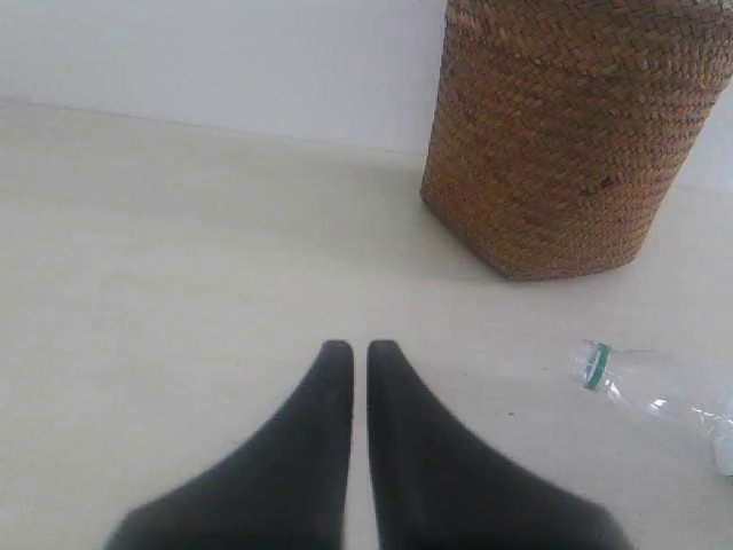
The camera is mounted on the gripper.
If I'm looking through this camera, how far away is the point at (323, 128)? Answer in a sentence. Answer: I'd say 66.3 cm.
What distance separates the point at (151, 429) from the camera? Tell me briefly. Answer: About 31.6 cm.
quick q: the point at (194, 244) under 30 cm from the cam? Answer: No.
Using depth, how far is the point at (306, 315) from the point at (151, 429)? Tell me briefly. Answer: roughly 13.2 cm
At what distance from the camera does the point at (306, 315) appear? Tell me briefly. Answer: Close to 41.1 cm.
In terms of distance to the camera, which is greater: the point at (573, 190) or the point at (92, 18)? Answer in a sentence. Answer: I think the point at (92, 18).
